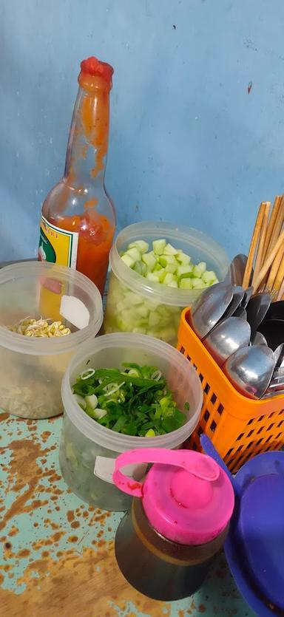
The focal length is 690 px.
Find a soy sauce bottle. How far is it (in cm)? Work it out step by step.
Pixel: (172, 521)
Edges: (159, 599), (184, 450)
Size in pixels = sqrt((184 - 159)^2 + (599 - 450)^2) = 151 px
Actual size ≈ 11.0 cm
Depth = focal length * actual size / size in pixels = 690 * 11.0 / 151 = 50.3 cm
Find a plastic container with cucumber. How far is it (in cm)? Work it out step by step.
Pixel: (159, 276)
Edges: (106, 331), (202, 233)
Size in pixels = sqrt((202 - 106)^2 + (331 - 233)^2) = 137 px
Actual size ≈ 13.8 cm
Depth = focal length * actual size / size in pixels = 690 * 13.8 / 137 = 69.5 cm
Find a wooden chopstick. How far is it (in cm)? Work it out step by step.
Pixel: (253, 246)
Edges: (244, 288), (263, 202)
Size in pixels = sqrt((263 - 244)^2 + (288 - 202)^2) = 88 px
Actual size ≈ 7.6 cm
Depth = focal length * actual size / size in pixels = 690 * 7.6 / 88 = 59.6 cm
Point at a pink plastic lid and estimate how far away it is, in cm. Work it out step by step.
Pixel: (180, 493)
Edges: (117, 457), (227, 523)
Size in pixels = sqrt((227 - 117)^2 + (523 - 457)^2) = 128 px
Actual size ≈ 9.1 cm
Depth = focal length * actual size / size in pixels = 690 * 9.1 / 128 = 49.1 cm
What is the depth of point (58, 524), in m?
0.579
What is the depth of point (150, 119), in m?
0.785
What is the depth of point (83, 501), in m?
0.601
